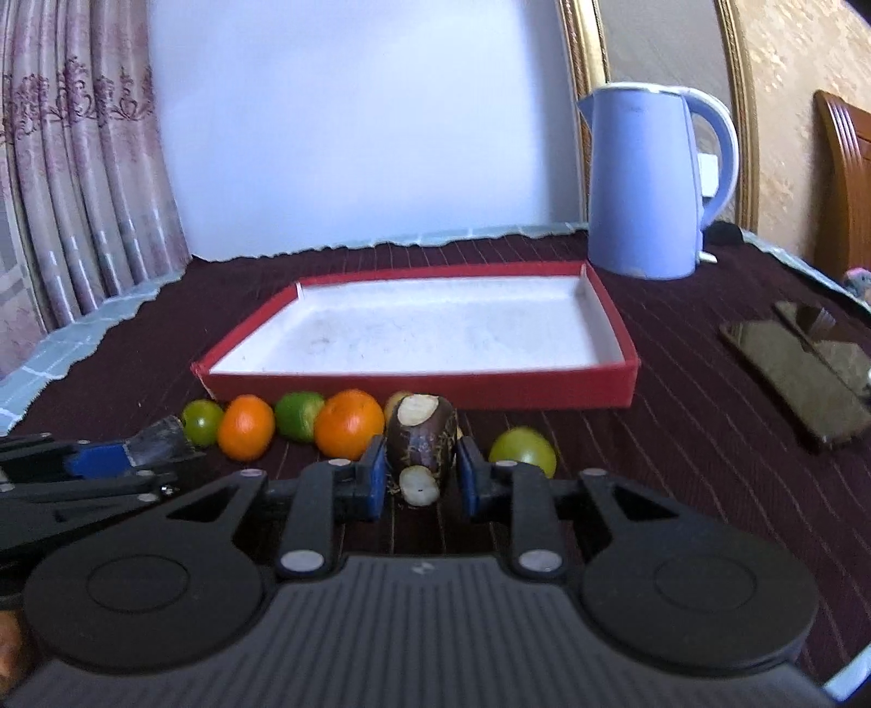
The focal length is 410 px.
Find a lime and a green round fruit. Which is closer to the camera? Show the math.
Lime: at (298, 409), depth ≈ 24.0 cm
Green round fruit: at (527, 446), depth ≈ 18.4 cm
Depths: 18.4 < 24.0
Answer: green round fruit
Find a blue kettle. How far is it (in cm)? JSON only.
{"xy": [648, 217], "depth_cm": 39.5}
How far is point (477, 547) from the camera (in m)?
0.163
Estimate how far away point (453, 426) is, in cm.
13.6
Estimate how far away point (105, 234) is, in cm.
84.9
